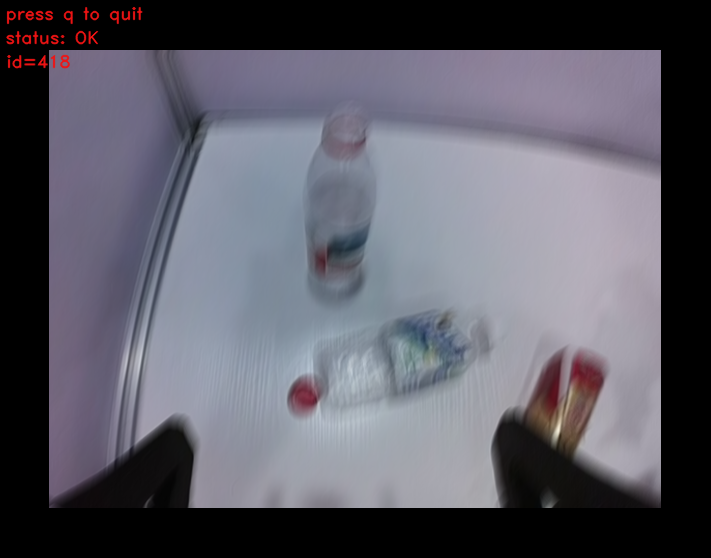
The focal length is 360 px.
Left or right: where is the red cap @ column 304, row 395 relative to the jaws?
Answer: left
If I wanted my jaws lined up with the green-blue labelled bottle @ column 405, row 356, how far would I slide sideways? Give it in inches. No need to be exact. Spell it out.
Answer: three inches right
